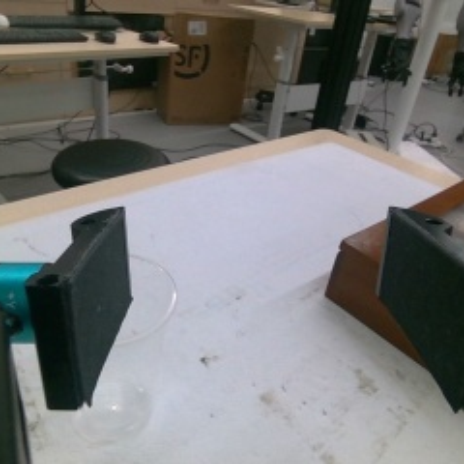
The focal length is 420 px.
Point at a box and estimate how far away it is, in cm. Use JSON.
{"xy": [202, 74], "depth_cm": 255.9}
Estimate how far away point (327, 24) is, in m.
2.010
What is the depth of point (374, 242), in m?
0.350
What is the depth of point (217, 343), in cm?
31.8
